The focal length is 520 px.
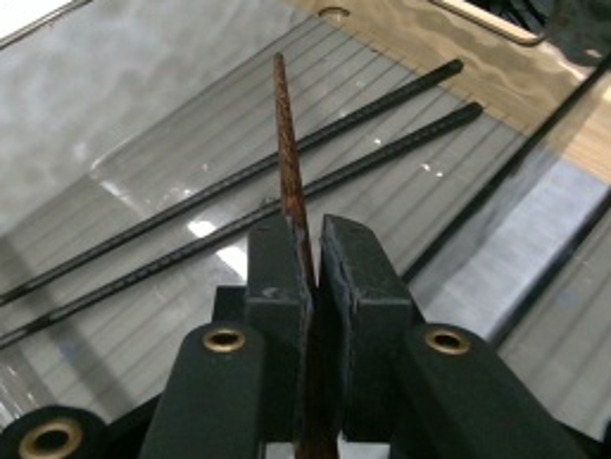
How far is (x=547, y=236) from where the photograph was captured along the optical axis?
220 mm

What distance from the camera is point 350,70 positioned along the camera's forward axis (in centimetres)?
26.9

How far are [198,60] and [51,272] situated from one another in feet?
0.395

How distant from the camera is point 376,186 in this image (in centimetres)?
22.9

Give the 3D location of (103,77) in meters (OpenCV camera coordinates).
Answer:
(-0.085, -0.064, 0.208)

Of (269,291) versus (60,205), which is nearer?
(269,291)

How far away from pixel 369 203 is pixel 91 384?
131mm

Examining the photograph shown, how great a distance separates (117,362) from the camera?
0.185 meters

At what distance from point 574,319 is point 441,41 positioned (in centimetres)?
14.5

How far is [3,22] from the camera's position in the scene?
290mm

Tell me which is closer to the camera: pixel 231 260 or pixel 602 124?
pixel 231 260

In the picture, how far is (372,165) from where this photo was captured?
0.235m

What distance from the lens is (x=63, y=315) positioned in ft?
0.626

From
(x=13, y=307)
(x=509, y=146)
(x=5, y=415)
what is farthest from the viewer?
(x=509, y=146)

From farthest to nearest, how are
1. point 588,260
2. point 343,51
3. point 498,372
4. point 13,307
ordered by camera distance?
point 343,51, point 588,260, point 13,307, point 498,372

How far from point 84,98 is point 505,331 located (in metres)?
0.189

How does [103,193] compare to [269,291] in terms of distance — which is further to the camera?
[103,193]

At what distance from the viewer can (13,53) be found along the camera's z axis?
0.171 metres

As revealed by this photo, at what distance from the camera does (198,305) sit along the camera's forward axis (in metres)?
0.197

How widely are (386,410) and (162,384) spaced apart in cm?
12.7

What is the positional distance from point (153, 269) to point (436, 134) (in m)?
0.141

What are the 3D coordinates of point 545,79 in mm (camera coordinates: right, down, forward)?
(106, -67, 238)

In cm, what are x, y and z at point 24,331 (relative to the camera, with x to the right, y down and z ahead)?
(-10.6, 3.9, 18.7)
